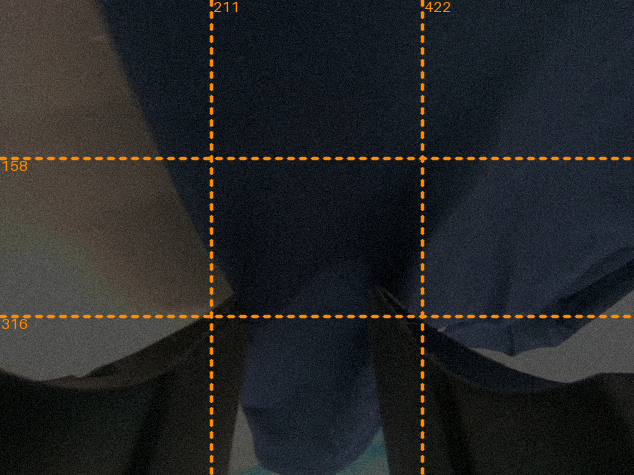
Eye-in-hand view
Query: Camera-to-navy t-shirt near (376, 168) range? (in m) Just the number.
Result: 0.114
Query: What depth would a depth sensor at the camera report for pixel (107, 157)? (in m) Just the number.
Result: 0.089
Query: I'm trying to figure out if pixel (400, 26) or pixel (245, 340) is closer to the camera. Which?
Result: pixel (400, 26)
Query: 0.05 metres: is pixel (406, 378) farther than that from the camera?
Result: Yes.
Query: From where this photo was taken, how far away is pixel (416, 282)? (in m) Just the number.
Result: 0.154
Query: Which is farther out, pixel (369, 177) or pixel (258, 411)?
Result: pixel (258, 411)
